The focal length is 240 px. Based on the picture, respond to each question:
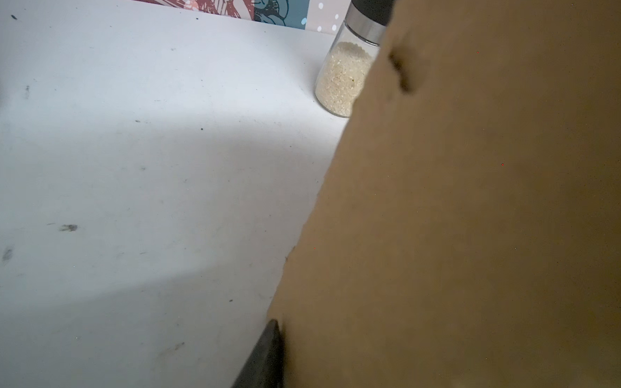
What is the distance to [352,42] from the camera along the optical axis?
0.218m

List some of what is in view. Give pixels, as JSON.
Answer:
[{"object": "glass grinder", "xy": [342, 78]}]

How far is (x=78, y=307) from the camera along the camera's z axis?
119 mm

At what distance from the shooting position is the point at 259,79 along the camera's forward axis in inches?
10.22

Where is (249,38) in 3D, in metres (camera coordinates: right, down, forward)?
(-0.075, -0.182, 0.297)

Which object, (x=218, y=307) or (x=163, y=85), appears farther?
(x=163, y=85)

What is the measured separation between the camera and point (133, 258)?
137mm

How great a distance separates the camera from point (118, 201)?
0.495 feet

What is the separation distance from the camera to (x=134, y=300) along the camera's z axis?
12.7 centimetres

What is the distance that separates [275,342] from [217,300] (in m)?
0.072

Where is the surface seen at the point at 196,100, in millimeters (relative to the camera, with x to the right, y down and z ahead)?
(-102, -78, 215)

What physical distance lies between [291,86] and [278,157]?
0.105 m

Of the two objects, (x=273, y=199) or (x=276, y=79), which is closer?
(x=273, y=199)

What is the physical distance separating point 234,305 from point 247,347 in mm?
22

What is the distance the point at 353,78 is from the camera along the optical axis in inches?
9.23

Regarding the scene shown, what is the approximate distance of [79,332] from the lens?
11.5cm

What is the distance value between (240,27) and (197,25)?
0.173ft

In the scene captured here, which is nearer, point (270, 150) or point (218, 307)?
point (218, 307)
